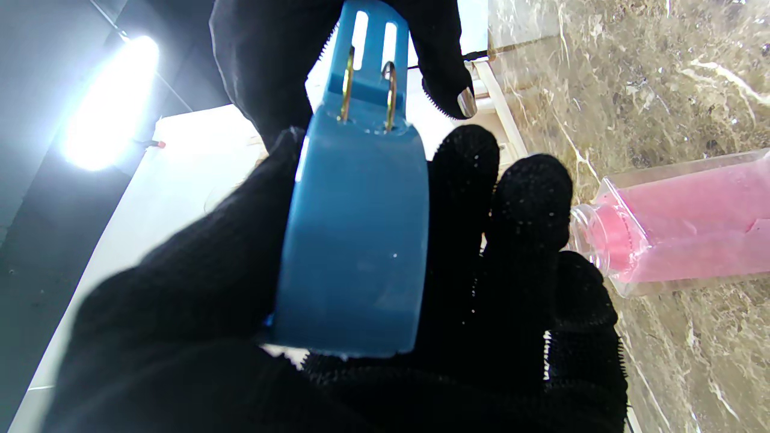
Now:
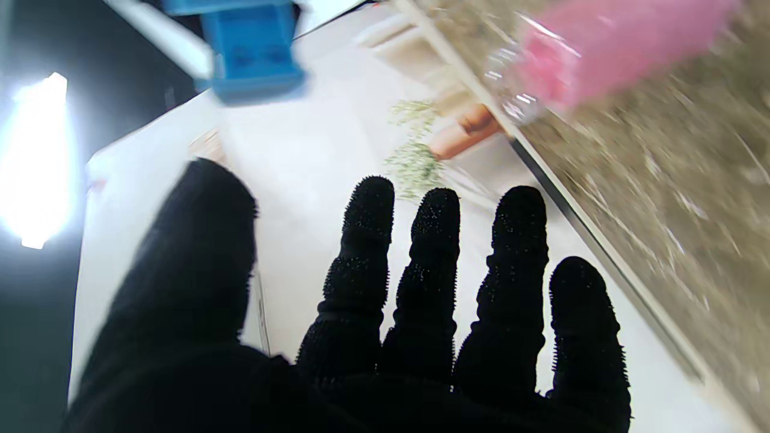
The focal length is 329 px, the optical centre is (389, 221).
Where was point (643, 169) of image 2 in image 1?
[681, 338]
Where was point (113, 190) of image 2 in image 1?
[168, 154]
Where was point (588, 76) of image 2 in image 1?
[655, 264]
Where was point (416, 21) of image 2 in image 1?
[493, 96]
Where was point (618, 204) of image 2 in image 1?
[644, 356]
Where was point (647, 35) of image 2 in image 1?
[727, 248]
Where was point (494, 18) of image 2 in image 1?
[571, 131]
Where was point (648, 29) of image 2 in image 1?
[730, 243]
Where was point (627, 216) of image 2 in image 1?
[650, 372]
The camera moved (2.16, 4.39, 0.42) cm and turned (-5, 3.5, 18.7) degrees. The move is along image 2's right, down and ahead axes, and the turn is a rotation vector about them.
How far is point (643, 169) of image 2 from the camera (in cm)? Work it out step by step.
Same point in image 1: (681, 338)
Lens distortion: small
Without the rotation = (681, 338) rotated by (5, -3.5, -18.7) degrees = (659, 213)
Disparity in y = 213 − 169 = 44 px
Pixels from centre = 213 − 221 = -8 px
Depth = (focal length × move down − pixels from centre × move ahead) / disparity = (329 × 4.39 − (-8) × 0.42) / 44 = (1444.31 − (-3.36)) / 44 = 1447.67 / 44 = 32.9 cm
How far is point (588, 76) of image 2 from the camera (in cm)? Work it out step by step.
Same point in image 1: (655, 264)
Lens distortion: small
Without the rotation = (655, 264) rotated by (5, -3.5, -18.7) degrees = (620, 154)
Disparity in y = 154 − 76 = 78 px
Pixels from centre = 154 − 221 = -67 px
Depth = (focal length × move down − pixels from centre × move ahead) / disparity = (329 × 4.39 − (-67) × 0.42) / 78 = (1444.31 − (-28.14)) / 78 = 1472.45 / 78 = 18.9 cm
